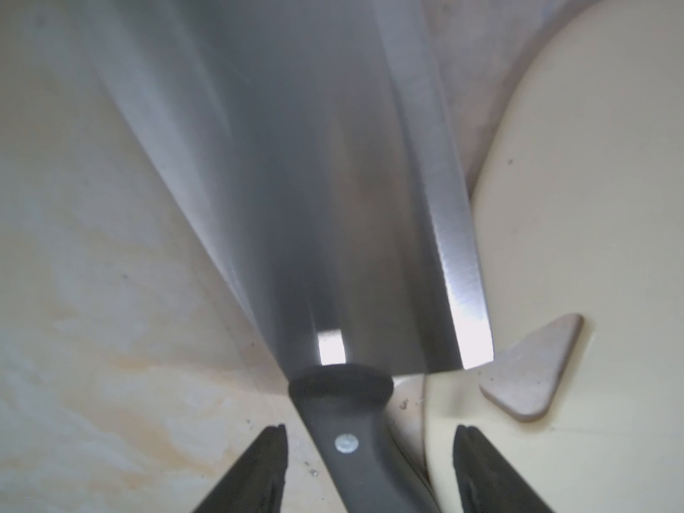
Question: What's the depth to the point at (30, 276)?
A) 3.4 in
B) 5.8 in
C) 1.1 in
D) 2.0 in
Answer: A

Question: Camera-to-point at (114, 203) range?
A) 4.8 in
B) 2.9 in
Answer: B

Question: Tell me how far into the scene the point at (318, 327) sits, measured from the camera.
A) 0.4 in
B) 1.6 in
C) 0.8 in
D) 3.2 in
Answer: D

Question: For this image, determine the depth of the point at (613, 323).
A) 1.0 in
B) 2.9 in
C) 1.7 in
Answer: B

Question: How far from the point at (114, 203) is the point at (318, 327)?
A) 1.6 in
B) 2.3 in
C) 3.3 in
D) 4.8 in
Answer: B

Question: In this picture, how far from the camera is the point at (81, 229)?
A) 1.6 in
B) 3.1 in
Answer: B

